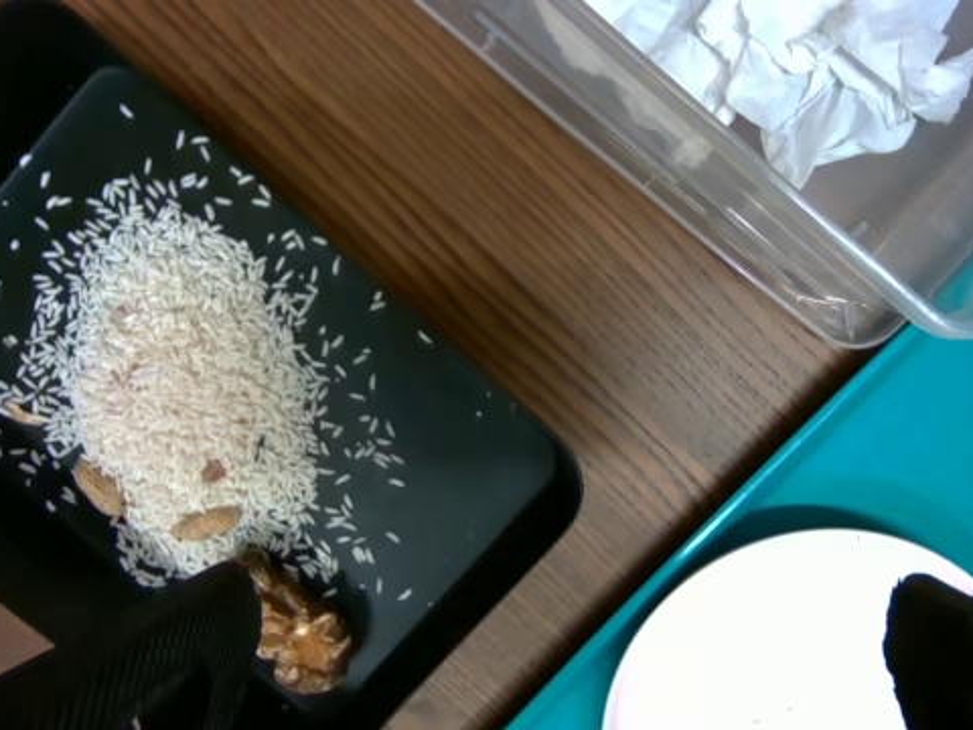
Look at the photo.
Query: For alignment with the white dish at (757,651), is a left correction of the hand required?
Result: Nope.
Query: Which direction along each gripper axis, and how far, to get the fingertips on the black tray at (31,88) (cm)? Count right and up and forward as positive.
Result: (-21, 6, 20)
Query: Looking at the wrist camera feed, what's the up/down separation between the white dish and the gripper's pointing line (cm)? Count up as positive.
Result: -17
